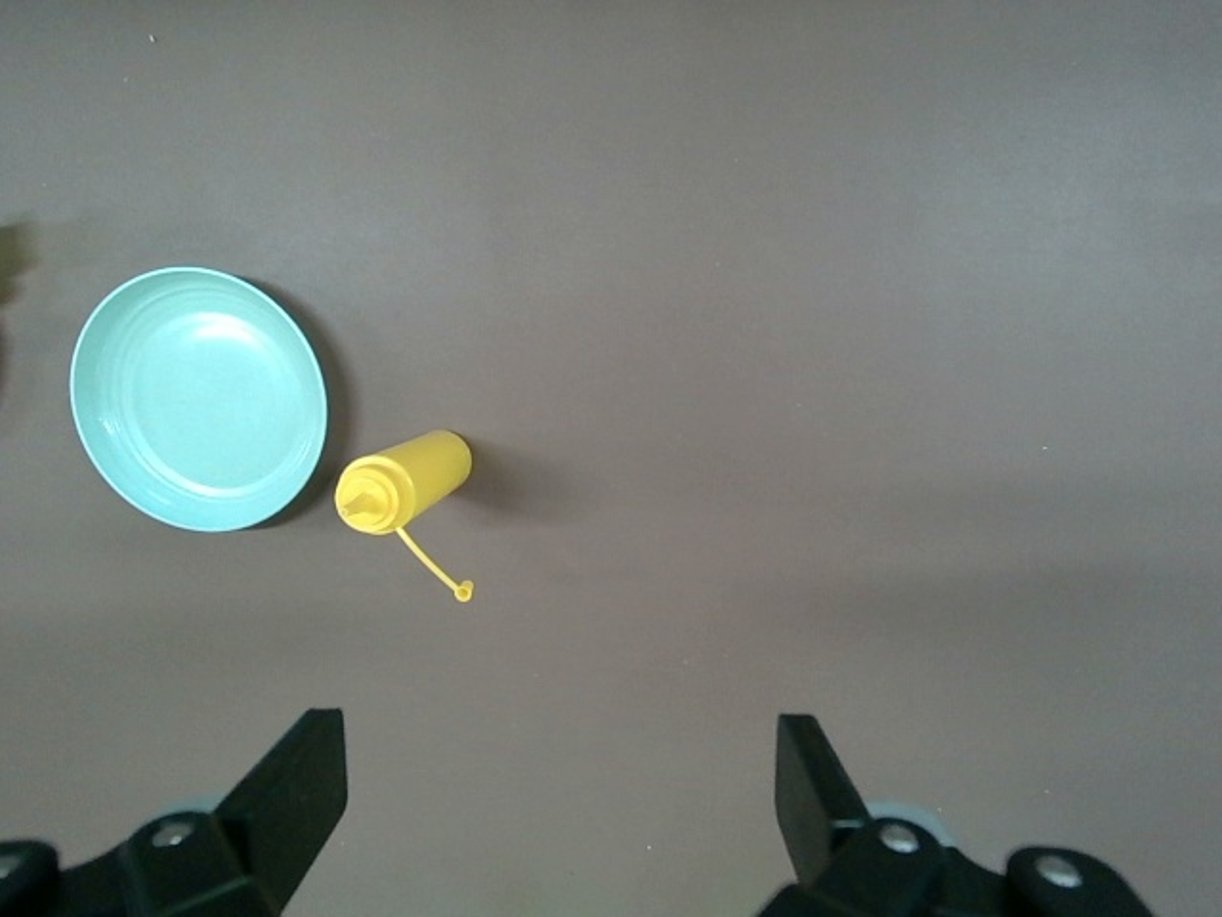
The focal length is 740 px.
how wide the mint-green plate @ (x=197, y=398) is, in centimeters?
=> 19.9 cm
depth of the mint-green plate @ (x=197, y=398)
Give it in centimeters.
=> 57.0 cm
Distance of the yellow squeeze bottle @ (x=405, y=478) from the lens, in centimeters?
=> 43.6 cm
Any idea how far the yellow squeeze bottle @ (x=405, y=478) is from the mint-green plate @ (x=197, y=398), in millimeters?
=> 249 mm
